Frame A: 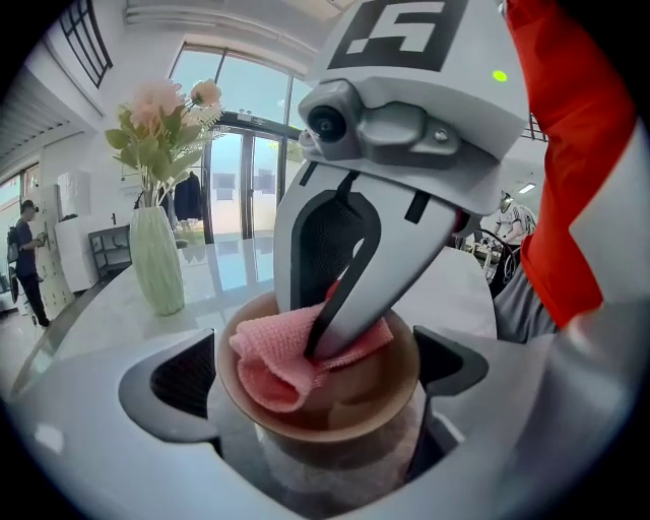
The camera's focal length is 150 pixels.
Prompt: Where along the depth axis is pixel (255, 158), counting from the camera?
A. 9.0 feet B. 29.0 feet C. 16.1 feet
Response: A

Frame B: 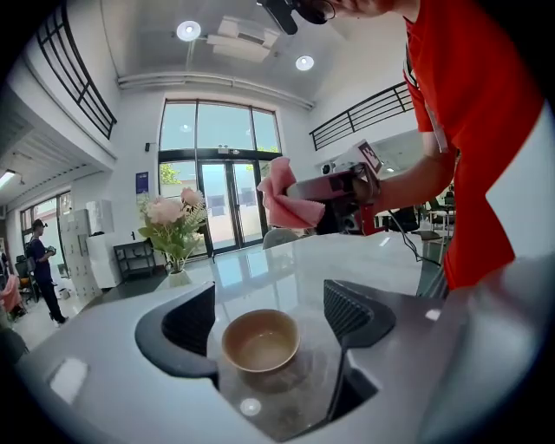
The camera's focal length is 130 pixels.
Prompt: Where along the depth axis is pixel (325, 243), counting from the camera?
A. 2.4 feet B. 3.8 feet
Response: A

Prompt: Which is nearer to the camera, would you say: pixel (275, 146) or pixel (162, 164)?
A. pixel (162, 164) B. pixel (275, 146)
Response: A

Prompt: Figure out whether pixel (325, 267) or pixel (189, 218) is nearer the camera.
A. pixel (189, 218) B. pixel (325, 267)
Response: A

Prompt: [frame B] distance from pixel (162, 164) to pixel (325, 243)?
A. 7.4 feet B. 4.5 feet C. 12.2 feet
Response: C

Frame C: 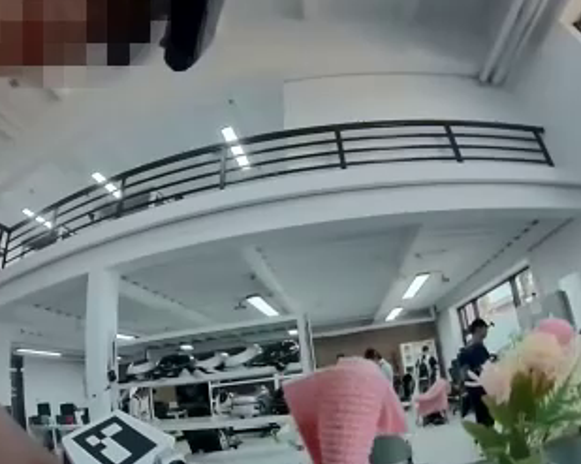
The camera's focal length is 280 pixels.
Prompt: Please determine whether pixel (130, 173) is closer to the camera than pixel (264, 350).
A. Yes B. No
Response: B

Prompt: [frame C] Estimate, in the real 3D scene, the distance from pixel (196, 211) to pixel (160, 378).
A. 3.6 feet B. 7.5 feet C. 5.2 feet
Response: C

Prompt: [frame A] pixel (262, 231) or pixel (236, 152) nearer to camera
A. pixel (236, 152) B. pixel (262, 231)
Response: A

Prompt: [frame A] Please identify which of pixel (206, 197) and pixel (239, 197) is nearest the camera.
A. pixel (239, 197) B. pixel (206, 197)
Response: B

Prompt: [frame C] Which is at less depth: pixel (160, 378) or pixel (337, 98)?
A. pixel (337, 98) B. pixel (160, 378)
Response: B

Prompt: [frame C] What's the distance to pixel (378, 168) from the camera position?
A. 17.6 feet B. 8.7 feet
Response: B

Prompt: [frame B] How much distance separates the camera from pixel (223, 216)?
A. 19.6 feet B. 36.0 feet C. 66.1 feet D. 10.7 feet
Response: D

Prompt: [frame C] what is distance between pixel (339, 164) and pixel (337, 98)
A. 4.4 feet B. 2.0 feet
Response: A

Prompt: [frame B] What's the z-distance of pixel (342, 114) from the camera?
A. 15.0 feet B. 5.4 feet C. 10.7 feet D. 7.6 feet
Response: C

